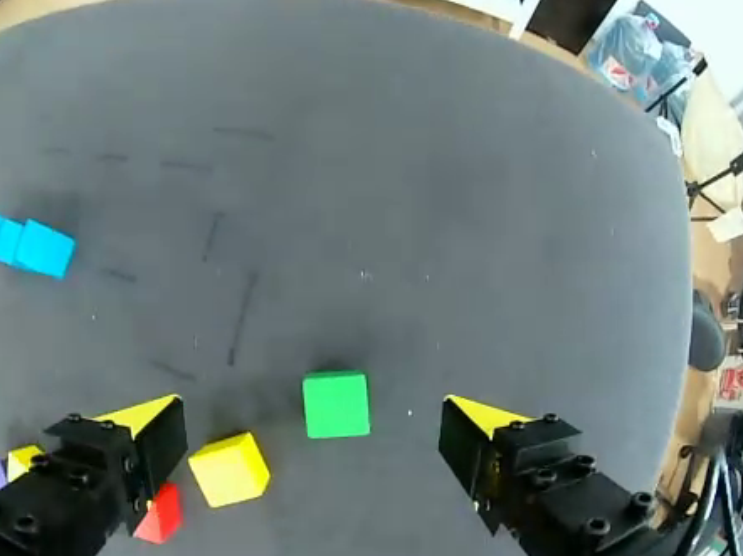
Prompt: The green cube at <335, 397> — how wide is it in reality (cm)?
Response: 2.9 cm

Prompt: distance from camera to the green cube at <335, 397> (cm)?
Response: 16.0 cm

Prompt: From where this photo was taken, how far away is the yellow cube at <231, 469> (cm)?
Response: 15.5 cm

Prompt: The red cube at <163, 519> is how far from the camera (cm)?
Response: 15.5 cm

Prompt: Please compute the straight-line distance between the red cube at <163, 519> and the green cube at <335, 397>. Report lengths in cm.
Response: 13.0 cm

